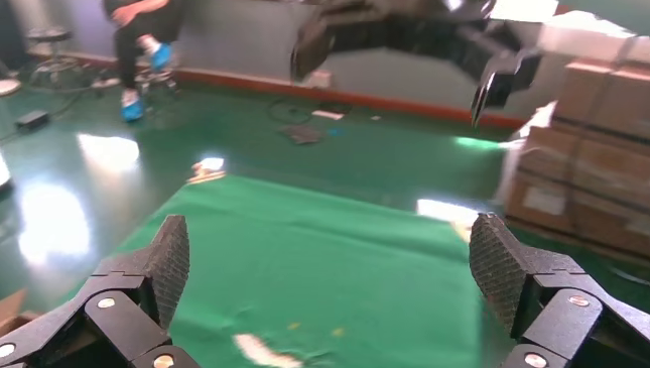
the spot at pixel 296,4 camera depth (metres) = 2.99
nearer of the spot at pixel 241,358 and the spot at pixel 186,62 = spot at pixel 241,358
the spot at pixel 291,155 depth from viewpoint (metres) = 2.49
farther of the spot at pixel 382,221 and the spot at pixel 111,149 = spot at pixel 111,149
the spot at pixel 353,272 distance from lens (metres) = 0.70
